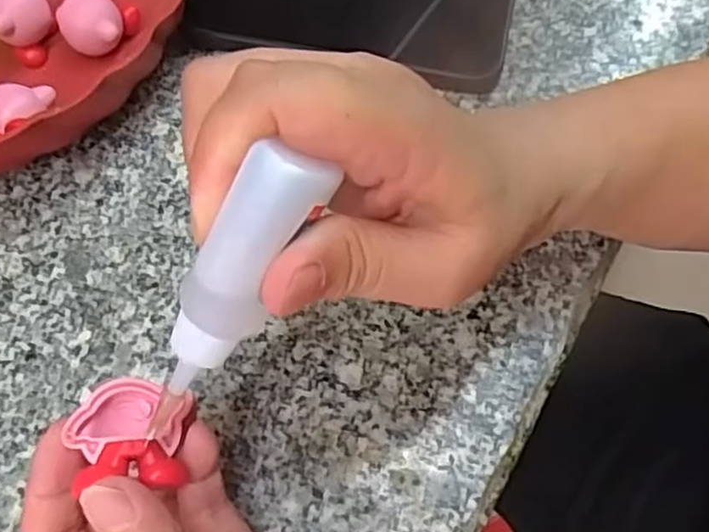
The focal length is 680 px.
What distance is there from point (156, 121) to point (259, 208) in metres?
0.196

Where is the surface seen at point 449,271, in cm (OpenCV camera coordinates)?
(2.4, 0.1, 17.6)

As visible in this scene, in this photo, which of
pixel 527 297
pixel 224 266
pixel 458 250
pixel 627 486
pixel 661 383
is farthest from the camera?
pixel 661 383

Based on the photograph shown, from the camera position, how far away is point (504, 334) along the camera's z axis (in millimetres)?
274

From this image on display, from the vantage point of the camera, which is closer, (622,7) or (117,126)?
(117,126)

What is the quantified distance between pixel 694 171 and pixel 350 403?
15.0cm

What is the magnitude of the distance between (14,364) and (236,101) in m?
0.178

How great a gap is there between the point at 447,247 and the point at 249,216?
2.14 inches

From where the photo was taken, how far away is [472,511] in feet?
0.800

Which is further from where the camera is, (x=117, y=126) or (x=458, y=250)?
(x=117, y=126)

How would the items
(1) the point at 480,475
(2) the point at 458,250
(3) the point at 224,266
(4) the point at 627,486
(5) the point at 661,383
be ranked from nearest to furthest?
(3) the point at 224,266
(2) the point at 458,250
(1) the point at 480,475
(4) the point at 627,486
(5) the point at 661,383

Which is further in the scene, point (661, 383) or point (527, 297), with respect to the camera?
point (661, 383)

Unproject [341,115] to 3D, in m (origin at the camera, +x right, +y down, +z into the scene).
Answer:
(-0.003, -0.033, 0.151)

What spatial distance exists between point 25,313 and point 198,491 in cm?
12.1

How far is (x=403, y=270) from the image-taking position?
0.172m

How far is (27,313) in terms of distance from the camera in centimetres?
27.6

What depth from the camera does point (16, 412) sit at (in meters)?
0.257

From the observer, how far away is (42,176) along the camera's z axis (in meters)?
0.306

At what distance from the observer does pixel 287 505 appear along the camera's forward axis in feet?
0.797

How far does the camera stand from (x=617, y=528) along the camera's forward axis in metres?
0.354

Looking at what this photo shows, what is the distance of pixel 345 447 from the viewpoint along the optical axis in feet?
0.830

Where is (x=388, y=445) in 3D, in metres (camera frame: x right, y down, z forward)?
(0.013, 0.067, 0.254)
